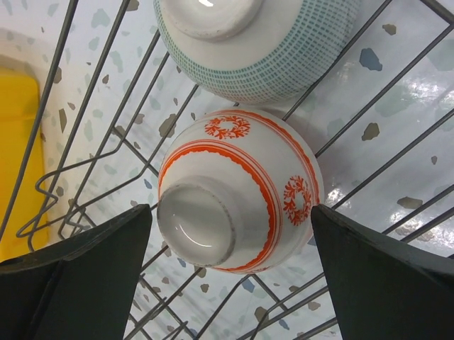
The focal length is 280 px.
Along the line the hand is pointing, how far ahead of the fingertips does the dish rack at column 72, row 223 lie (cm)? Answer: About 8.7 centimetres
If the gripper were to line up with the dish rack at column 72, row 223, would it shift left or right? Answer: Left
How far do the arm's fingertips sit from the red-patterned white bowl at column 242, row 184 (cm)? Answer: About 2.5 centimetres
